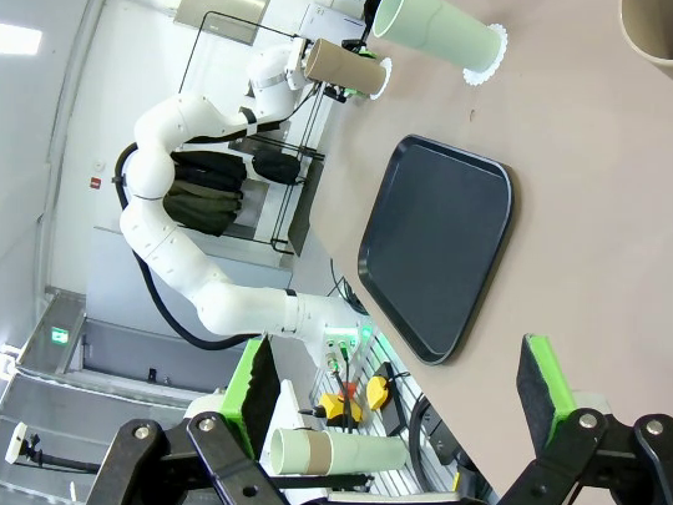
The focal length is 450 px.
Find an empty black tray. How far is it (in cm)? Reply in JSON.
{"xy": [438, 245], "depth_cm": 60.4}
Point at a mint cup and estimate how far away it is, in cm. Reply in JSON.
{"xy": [438, 29], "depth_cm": 52.8}
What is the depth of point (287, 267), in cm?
453.7
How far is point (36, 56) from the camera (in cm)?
255.2
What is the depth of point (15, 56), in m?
2.258
